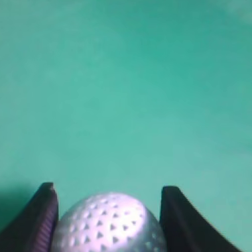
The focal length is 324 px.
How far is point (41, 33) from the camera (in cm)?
33.1
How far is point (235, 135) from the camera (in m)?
0.242
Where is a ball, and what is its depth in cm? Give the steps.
Pixel: (108, 240)
Edge pixels: (54, 238), (164, 238)
Size in the image = 164 - 54 = 110 px
Real size ≈ 3.3 cm
Distance from the camera = focal length * real size / size in the image = 324 * 3.3 / 110 = 9.7 cm
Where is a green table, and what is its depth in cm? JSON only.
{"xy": [116, 85], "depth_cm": 27.9}
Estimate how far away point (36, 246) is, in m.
0.080
